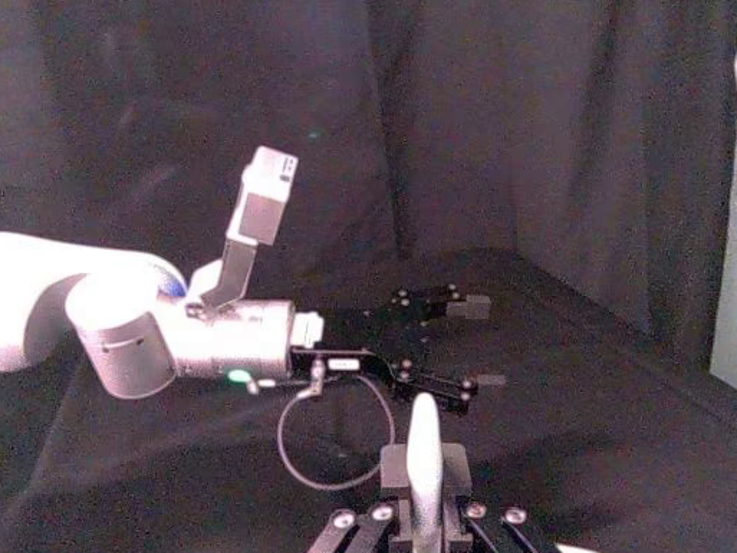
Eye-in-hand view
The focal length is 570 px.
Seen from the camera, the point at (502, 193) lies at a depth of 86.3 cm.
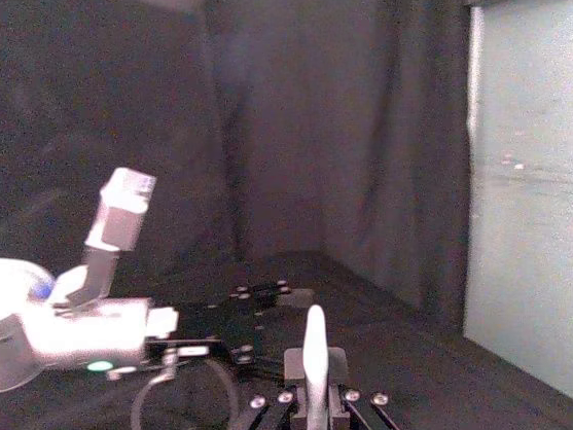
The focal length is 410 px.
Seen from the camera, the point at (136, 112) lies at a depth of 68.8 cm.
